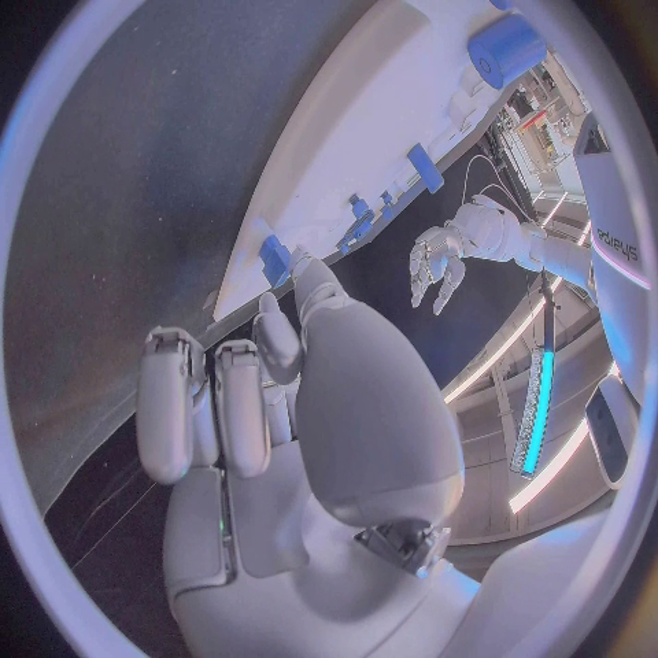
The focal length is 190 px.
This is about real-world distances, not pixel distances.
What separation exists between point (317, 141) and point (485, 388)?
3.946 m

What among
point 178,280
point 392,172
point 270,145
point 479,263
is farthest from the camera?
point 479,263

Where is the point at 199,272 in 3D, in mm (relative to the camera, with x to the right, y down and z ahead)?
(-75, -28, 97)

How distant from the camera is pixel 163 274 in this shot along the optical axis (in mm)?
72

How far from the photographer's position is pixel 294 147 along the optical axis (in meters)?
0.064

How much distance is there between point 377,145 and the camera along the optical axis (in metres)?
0.084

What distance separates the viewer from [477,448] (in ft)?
6.800

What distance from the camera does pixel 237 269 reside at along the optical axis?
0.399ft

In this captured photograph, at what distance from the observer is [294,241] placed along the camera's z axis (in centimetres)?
16.4

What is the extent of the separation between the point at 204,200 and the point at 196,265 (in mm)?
38

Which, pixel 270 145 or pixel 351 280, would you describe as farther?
pixel 351 280

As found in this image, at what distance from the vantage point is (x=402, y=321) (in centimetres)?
116.7

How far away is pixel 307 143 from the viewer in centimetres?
6.2

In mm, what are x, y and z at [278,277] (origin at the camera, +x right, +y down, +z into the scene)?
(-29, -27, 120)

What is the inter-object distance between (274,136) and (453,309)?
140.3 centimetres

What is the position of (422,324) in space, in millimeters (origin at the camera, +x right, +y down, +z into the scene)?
(689, -23, 1157)

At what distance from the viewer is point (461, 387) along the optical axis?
220.7 cm

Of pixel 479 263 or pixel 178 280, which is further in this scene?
pixel 479 263

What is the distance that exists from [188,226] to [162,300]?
4.5 centimetres

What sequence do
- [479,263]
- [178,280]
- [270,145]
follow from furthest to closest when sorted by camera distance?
[479,263] → [178,280] → [270,145]

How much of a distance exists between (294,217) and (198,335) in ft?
0.471

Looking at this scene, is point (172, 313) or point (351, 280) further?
point (351, 280)

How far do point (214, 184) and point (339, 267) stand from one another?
3.604 feet
